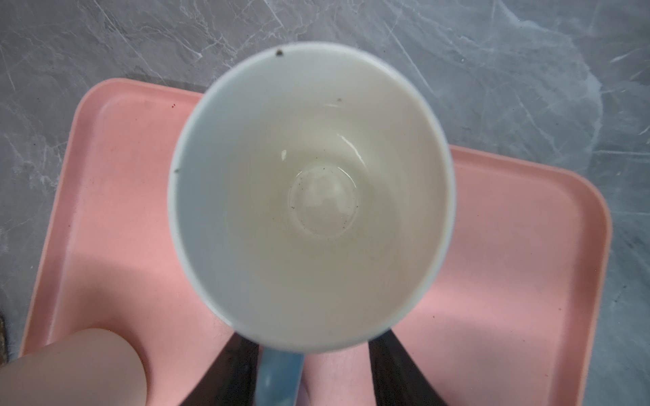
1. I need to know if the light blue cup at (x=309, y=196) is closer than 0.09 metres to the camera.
no
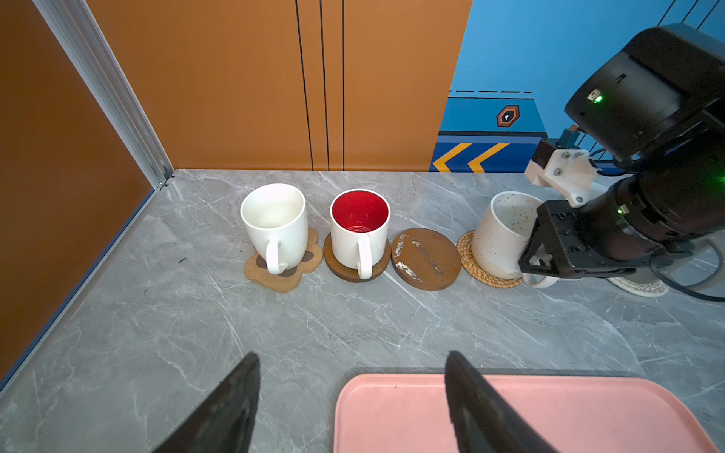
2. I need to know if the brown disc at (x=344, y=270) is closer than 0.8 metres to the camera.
yes
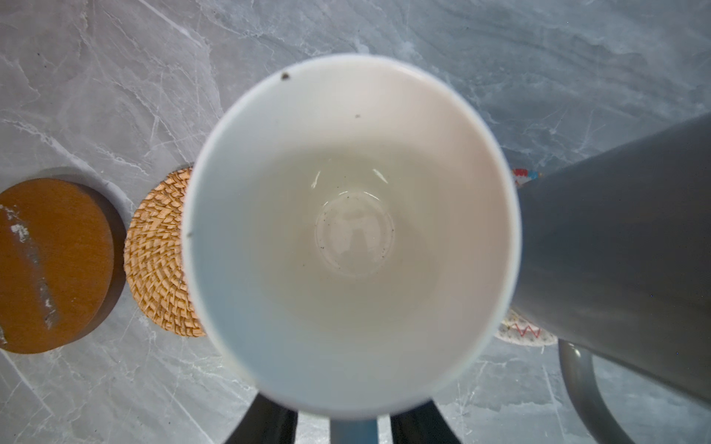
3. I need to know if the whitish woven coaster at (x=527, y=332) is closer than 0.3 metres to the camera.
yes
